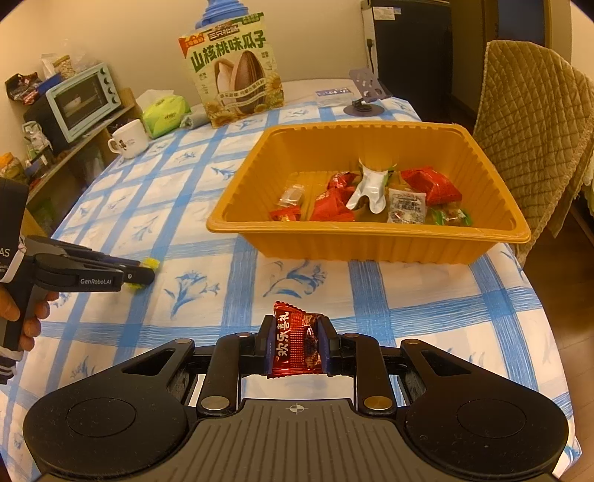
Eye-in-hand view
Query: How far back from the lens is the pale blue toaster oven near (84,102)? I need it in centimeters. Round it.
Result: 90
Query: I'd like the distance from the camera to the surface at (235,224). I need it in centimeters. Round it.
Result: 22
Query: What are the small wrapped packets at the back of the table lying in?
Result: An orange plastic tray.
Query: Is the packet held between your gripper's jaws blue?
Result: No, it's red.
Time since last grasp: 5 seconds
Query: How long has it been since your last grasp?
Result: It has been 5 seconds since my last grasp.
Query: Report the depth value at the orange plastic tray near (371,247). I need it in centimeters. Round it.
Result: 23
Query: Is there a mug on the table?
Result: Yes, there is.
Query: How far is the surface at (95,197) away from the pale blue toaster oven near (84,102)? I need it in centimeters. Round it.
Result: 94
